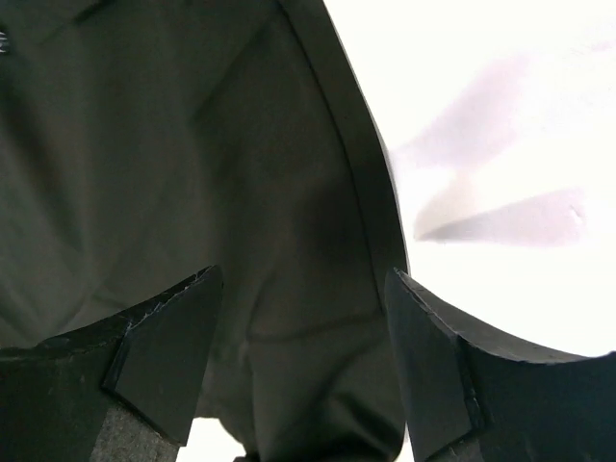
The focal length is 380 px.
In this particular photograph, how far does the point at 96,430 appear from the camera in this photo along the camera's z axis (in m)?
0.07

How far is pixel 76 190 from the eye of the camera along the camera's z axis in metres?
0.26

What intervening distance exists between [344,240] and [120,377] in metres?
0.13

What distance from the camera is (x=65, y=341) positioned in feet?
0.25

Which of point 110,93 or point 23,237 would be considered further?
point 23,237

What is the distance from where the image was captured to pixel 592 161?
0.13 metres

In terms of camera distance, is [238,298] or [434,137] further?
[238,298]

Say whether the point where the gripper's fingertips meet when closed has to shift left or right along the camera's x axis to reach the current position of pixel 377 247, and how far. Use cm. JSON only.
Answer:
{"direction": "right", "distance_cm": 3.4}

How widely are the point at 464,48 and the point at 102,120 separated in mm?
198

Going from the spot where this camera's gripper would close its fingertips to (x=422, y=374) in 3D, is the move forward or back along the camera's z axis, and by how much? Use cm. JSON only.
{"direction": "back", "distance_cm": 5.2}

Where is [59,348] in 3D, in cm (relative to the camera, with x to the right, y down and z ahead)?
(-4.8, 2.2, 6.9)

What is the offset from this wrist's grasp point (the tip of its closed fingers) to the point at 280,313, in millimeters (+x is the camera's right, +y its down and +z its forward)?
(-17, 31, 80)

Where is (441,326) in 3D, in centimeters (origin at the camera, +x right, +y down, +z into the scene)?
(2.9, 2.3, 8.8)

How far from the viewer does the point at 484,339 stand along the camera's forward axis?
0.08m

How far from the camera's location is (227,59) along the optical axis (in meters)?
0.17

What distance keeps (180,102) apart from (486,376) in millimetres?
184

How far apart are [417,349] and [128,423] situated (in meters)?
0.07

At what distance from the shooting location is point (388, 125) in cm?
15.3

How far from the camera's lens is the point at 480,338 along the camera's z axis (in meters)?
0.08

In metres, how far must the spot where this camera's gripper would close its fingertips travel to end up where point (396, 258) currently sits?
0.06

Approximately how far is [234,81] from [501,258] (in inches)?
5.56

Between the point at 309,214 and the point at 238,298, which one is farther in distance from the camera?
the point at 238,298

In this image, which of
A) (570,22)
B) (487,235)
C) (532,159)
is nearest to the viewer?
(570,22)

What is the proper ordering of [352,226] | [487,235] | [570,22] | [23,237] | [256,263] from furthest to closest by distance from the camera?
[23,237]
[256,263]
[352,226]
[487,235]
[570,22]

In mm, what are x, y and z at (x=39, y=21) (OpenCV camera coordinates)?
(-151, -113, 201)

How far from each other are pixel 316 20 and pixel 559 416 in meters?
0.15

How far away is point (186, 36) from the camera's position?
17.0 centimetres
